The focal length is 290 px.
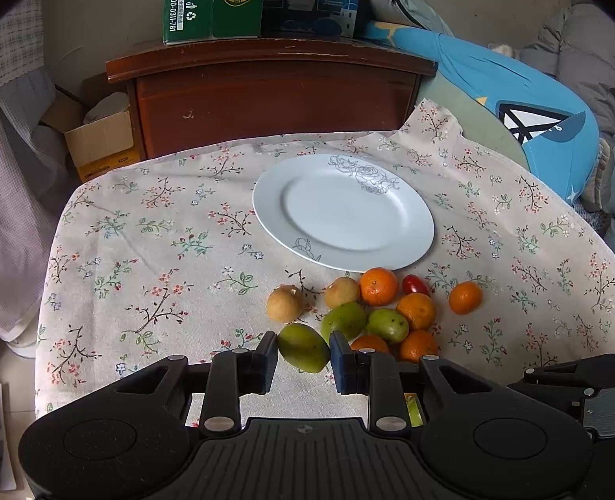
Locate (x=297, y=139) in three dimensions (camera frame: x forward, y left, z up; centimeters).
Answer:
(42.5, 1.5, 16.8)

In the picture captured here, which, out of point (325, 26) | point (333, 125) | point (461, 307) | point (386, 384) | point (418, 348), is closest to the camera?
point (386, 384)

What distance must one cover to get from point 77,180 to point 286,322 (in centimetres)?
50.4

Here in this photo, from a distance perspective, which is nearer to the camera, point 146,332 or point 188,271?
point 146,332

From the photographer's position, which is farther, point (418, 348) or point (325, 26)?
point (325, 26)

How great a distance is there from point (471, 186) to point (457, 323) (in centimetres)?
28.0

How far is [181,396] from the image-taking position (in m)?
0.077

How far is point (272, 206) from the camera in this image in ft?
0.998

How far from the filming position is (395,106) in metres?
0.453

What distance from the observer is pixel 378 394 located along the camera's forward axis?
0.073 meters

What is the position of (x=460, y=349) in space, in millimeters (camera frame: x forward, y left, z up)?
(217, -132, -83)

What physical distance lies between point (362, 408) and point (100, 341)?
20.8 cm

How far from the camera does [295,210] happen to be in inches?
12.32

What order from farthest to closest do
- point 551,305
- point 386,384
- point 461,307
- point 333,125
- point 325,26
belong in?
point 325,26, point 333,125, point 551,305, point 461,307, point 386,384

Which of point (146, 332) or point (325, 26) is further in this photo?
point (325, 26)

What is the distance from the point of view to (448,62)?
37.4 centimetres

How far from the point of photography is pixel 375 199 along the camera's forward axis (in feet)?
1.137

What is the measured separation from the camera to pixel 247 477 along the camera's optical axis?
0.040m

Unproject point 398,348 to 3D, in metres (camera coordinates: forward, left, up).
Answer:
(0.200, -0.067, -0.072)

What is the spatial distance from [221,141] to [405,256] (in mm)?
287

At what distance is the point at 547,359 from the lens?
0.673 feet

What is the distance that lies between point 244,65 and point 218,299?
28.3 centimetres

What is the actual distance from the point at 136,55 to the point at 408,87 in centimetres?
41.7
